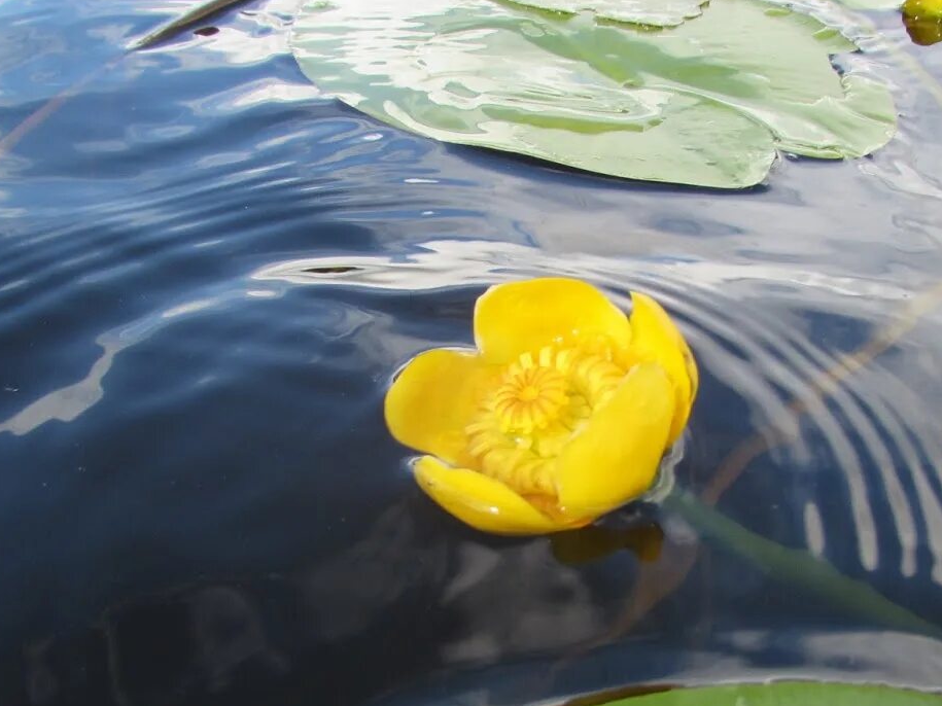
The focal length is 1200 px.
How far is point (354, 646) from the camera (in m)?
0.186
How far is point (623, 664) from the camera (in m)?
0.184
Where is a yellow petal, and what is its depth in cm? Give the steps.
Position in the image: (484, 500)
Edges: (416, 470), (585, 522)
Apparent size = √((585 - 416)² + (522 - 470)²) = 177 px
Actual size ≈ 2.7 cm
Distance = focal length × actual size / apparent size = 1200 × 2.7 / 177 = 18.3 cm
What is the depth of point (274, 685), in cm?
18.0
